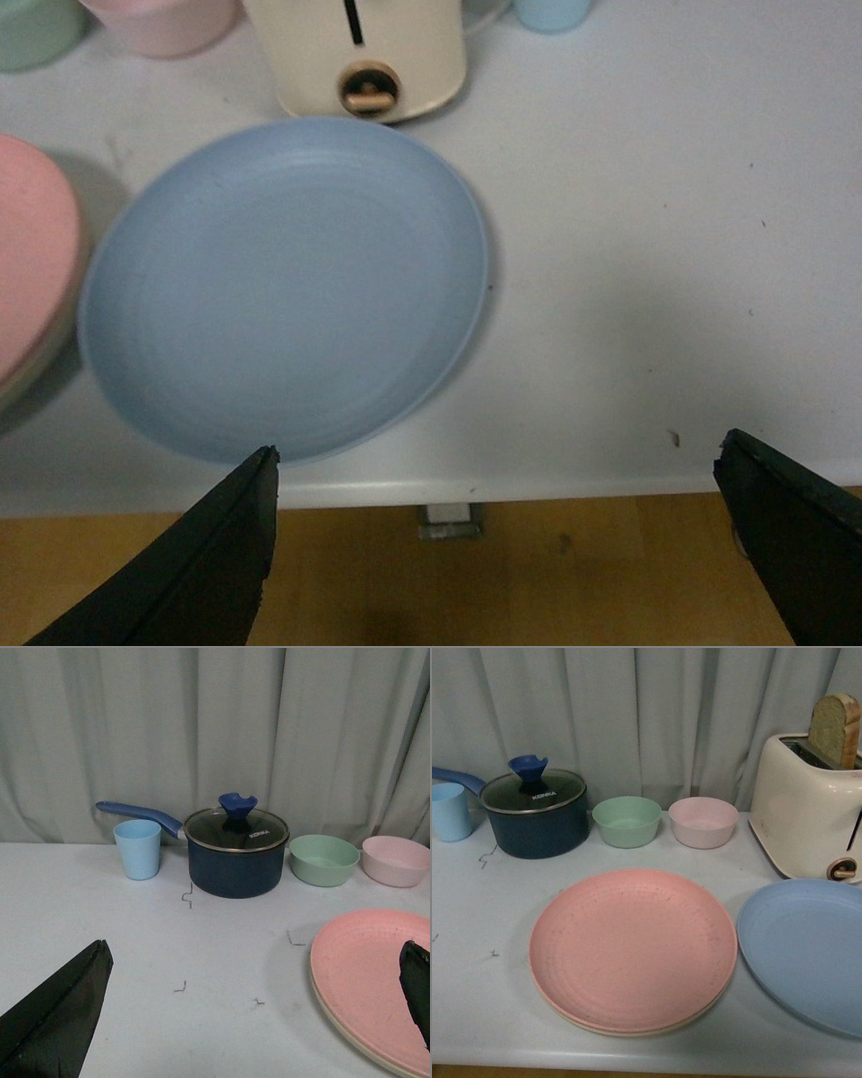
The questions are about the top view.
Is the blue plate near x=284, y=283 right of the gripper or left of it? left
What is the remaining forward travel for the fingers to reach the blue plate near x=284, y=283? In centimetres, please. 22.0
